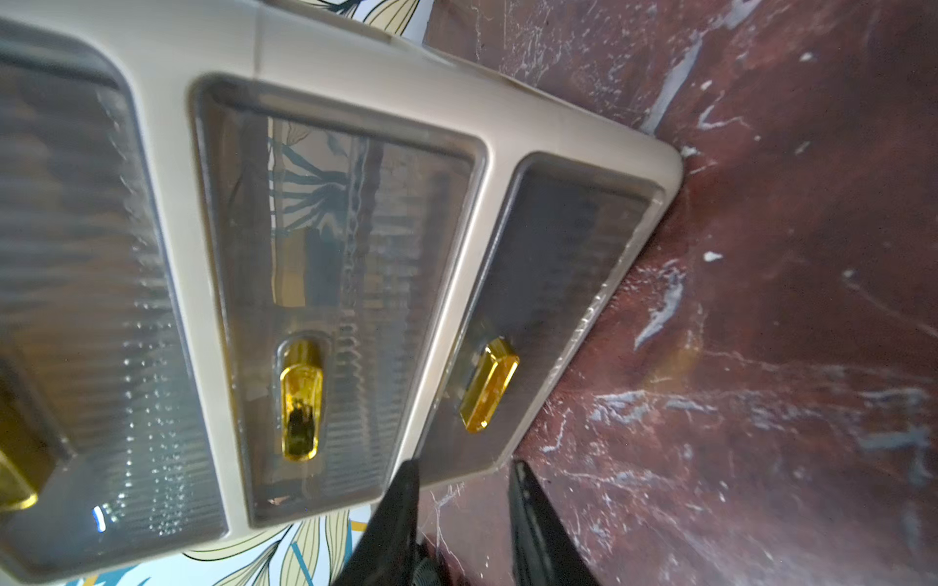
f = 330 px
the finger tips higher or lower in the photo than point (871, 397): lower
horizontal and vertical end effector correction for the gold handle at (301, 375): 5.3cm left; 1.6cm up
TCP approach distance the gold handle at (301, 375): 2.2cm
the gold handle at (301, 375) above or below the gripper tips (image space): above
